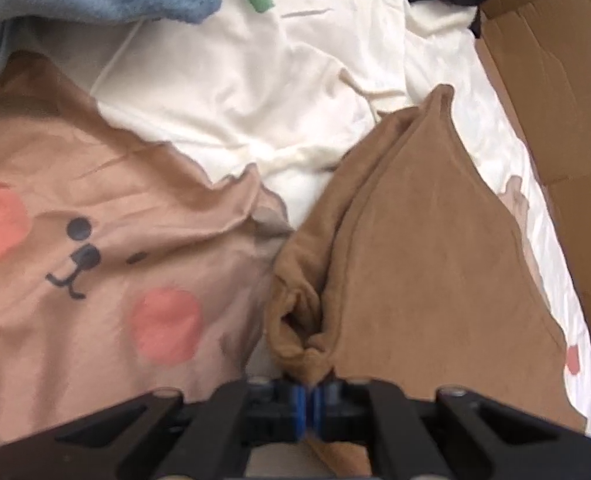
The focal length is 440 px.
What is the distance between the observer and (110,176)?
0.172 meters

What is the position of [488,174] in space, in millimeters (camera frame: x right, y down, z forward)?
(203, -70, 429)

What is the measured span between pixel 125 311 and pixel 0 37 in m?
0.118

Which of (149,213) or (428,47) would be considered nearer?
(149,213)

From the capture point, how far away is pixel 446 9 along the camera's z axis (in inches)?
15.38

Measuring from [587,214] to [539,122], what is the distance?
0.166 m

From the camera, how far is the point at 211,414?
0.276ft

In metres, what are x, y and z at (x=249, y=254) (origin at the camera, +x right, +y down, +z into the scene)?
(-0.022, 0.007, 0.212)

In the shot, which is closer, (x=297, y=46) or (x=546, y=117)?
(x=297, y=46)

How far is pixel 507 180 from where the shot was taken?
45.9 cm

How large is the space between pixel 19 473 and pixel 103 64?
172 mm

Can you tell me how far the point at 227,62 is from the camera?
0.712 ft

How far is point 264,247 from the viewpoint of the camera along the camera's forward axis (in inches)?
8.62

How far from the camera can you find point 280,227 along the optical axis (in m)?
0.225

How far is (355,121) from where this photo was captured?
0.281 meters

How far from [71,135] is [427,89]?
0.309 meters

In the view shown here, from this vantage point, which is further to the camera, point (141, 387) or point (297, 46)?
point (297, 46)

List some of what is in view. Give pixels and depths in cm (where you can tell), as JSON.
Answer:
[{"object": "brown garment", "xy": [425, 254]}, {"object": "cream printed bedsheet", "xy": [283, 90], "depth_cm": 23.8}]
